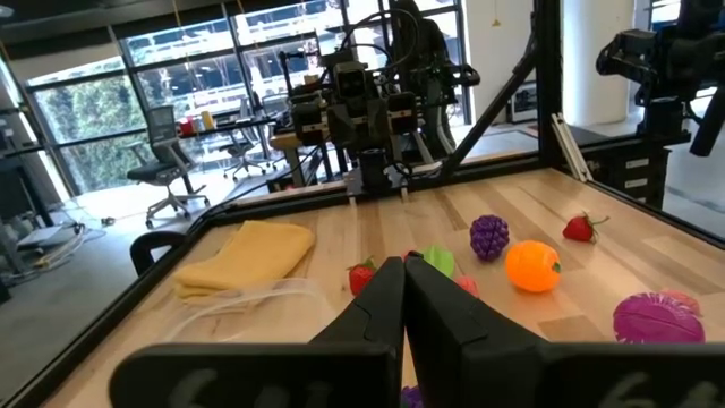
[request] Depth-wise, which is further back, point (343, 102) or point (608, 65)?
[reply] Point (608, 65) is the farther one.
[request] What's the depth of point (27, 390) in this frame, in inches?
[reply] Depth: 14.1 in.
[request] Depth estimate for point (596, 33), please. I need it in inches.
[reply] 140.7 in or so.
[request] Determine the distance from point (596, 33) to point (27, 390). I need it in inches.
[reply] Close to 179.1 in.
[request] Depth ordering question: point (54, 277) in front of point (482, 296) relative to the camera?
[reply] No.
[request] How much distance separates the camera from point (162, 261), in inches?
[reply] The camera is 24.2 in from point (162, 261).
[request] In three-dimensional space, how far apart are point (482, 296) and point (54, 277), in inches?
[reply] Looks like 148.9 in.
